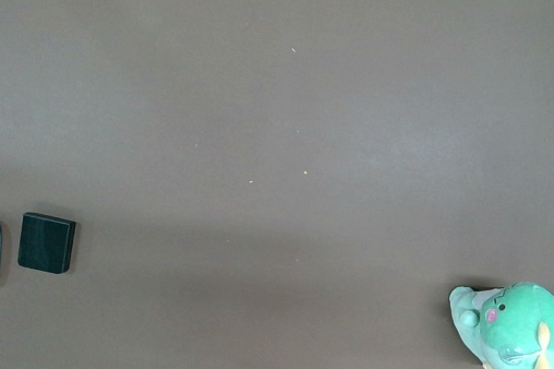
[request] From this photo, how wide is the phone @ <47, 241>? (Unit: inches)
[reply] about 3.1 inches
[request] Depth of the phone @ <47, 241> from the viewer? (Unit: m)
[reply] about 0.639 metres
